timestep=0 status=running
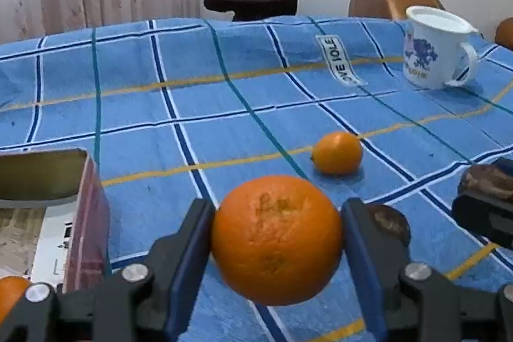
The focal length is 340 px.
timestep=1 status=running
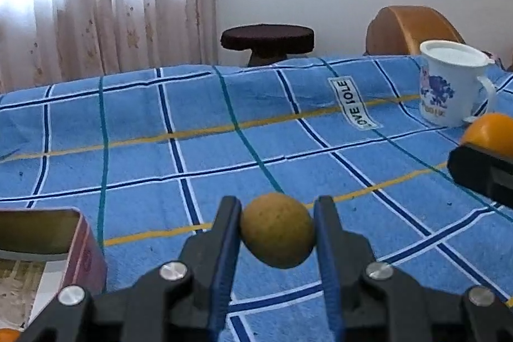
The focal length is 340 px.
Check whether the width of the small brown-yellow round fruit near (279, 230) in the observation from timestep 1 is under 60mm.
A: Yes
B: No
A
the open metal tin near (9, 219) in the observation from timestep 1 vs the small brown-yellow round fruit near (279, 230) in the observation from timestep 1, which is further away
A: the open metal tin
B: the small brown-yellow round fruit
A
